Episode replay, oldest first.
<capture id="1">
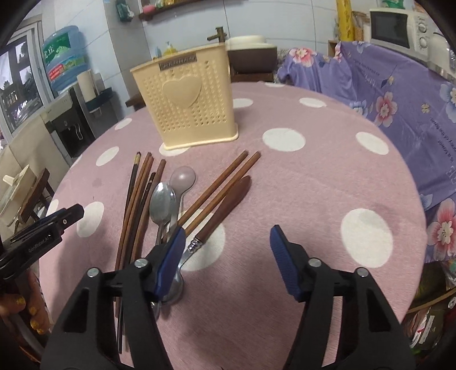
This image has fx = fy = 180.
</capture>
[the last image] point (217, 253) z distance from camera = 6.0 in
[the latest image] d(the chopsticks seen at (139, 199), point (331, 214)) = 9.2 in
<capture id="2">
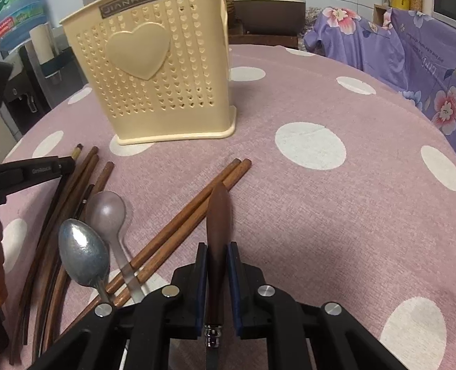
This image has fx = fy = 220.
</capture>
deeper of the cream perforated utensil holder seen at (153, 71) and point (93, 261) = the cream perforated utensil holder seen at (153, 71)
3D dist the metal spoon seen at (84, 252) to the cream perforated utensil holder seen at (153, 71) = 5.8 in
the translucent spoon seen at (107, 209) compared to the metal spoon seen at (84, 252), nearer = the metal spoon
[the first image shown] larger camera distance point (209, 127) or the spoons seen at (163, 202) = point (209, 127)
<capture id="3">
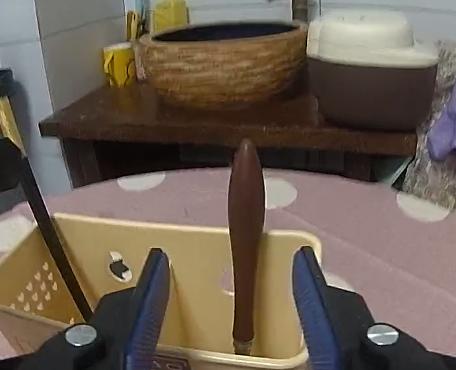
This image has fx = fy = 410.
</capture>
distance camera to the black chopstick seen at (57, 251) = 7.7 in
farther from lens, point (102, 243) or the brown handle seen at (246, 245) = point (102, 243)
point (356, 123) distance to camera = 26.0 in
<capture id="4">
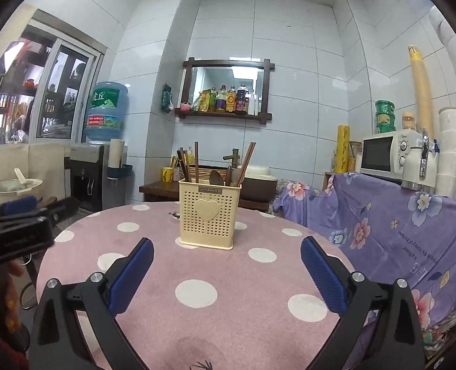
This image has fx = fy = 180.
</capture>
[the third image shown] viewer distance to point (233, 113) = 30.5 in
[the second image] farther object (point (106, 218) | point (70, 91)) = point (70, 91)
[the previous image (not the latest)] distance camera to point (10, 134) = 7.2 in
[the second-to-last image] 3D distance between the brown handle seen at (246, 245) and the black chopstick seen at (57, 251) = 3.9 in
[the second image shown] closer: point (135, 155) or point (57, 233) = point (57, 233)
